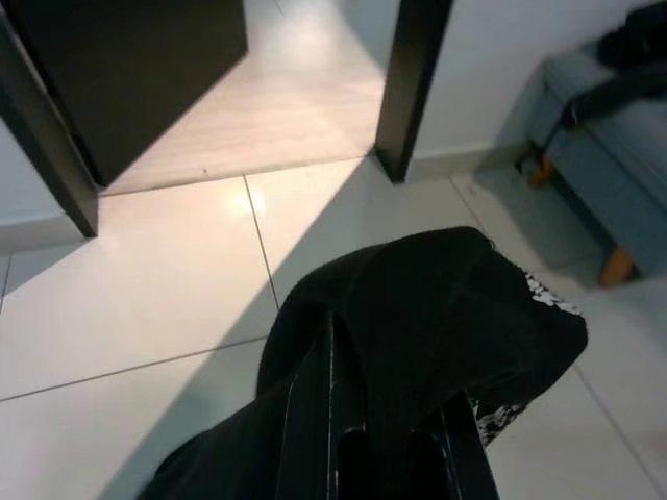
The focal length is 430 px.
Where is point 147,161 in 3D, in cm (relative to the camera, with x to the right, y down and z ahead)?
(-49.8, -22.7, 110.5)

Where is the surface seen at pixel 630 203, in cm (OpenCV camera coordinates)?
(65.0, -10.0, 93.7)

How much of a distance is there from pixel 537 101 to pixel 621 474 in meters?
0.884

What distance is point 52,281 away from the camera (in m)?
0.919

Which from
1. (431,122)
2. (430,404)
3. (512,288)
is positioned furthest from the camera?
(431,122)

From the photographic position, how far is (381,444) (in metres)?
0.066

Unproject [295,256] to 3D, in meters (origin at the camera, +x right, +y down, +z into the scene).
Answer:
(-0.100, 0.019, 1.008)

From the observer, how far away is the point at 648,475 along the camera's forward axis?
32.17 inches

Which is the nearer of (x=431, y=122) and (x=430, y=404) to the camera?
(x=430, y=404)

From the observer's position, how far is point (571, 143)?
1.057m

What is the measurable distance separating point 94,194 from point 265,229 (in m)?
0.445

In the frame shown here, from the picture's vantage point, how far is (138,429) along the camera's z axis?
0.791 m

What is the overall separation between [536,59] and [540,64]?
0.022 m

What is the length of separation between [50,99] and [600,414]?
50.55 inches

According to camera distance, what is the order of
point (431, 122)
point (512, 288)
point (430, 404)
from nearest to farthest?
point (430, 404) → point (512, 288) → point (431, 122)

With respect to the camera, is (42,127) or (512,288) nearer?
(512,288)

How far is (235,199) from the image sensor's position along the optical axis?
1.085 metres

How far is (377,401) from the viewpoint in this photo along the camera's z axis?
6.9 centimetres

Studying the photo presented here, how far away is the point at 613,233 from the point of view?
103.9cm

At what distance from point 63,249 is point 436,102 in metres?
0.946

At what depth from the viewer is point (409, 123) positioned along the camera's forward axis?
3.561ft

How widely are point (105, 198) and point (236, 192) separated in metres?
0.322
